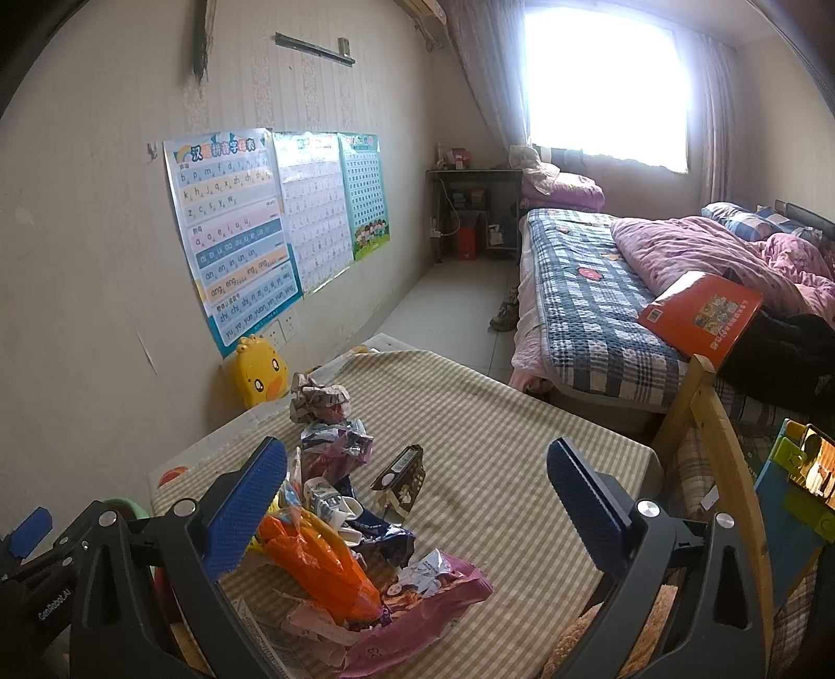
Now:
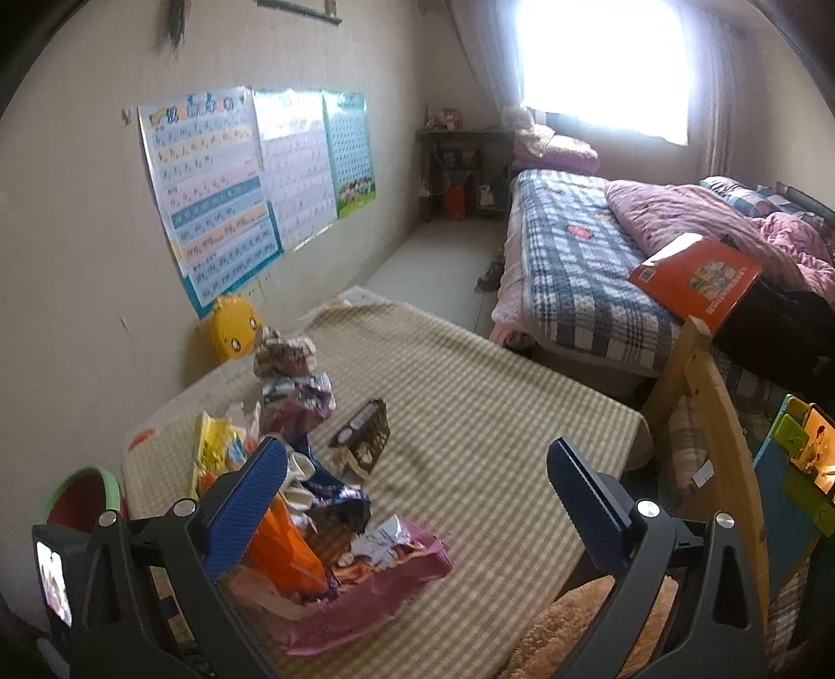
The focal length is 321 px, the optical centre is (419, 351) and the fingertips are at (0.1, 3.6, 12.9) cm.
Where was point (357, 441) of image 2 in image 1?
[399, 484]
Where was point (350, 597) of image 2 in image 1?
[402, 622]
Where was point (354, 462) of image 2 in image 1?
[396, 503]
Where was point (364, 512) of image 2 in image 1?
[407, 547]
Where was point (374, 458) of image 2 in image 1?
[412, 498]
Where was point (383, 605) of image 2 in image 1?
[429, 629]
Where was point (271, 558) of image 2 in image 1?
[323, 588]
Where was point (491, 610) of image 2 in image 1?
[524, 629]
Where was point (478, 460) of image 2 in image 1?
[507, 497]
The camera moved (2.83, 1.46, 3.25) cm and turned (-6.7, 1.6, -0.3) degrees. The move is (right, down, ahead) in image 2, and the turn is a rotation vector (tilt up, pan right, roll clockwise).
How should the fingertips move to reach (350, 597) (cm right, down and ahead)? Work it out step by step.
In image 1: (402, 622)
Lens distortion: too large to triangulate
Depth ≈ 17.1 cm
Right of the camera ≈ -4.8 cm
Down from the camera ≈ 17.1 cm
From the fingertips = (right, down, depth) − fingertips = (-4.8, 17.1, 17.1) − (0.1, 3.6, 12.9) = (-4.9, 13.5, 4.2) cm
Between the fingers? no
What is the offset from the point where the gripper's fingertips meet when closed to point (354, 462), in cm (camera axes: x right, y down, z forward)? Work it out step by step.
In image 1: (396, 503)
Lens distortion: small
Corrected for the turn = (396, 503) rotated by (6.7, -1.6, 0.3) degrees = (388, 459)
Disparity in x = 388 − 354 = 34 px
Pixels from centre = 388 − 419 = -31 px
Depth = (focal length × move right − pixels from centre × move ahead) / disparity = (321 × 2.83 − (-31) × 3.25) / 34 = (908.43 − (-100.75)) / 34 = 1009.18 / 34 = 29.7 cm
Right of the camera ≈ -6.3 cm
Down from the camera ≈ 10.8 cm
From the fingertips = (right, down, depth) − fingertips = (-6.3, 10.8, 29.7) − (0.1, 3.6, 12.9) = (-6.4, 7.2, 16.8) cm
Between the fingers? no
